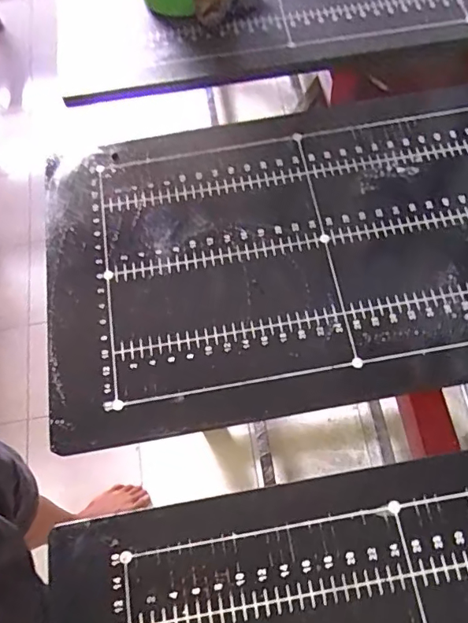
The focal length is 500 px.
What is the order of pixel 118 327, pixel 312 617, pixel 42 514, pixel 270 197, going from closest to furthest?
pixel 312 617
pixel 118 327
pixel 270 197
pixel 42 514

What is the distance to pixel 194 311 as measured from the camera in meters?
0.56

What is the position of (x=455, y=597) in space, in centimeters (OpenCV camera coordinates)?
(18.9, 24.5, 38.5)

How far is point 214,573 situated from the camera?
420 millimetres

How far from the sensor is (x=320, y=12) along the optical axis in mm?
801

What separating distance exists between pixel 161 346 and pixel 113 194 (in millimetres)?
227

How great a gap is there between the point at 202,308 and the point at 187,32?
1.552ft

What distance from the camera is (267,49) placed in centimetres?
79.8

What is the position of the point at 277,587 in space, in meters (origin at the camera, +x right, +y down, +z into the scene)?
(0.038, 0.243, 0.408)

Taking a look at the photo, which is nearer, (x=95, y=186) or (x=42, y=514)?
(x=95, y=186)

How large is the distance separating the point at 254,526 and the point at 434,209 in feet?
1.37

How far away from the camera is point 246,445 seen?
4.497 ft

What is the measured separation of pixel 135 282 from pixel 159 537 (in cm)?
28.9

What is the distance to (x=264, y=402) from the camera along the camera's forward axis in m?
0.50

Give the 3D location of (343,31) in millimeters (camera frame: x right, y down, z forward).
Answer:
(163, -399, 792)

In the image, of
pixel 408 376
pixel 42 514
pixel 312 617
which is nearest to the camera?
pixel 312 617

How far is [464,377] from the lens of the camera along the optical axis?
0.51 m

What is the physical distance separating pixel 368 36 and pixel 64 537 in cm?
76.2

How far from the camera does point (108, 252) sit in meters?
0.62

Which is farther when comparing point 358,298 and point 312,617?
point 358,298

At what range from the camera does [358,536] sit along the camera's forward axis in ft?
1.38

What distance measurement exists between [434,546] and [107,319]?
406 mm

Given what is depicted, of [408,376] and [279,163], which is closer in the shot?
[408,376]
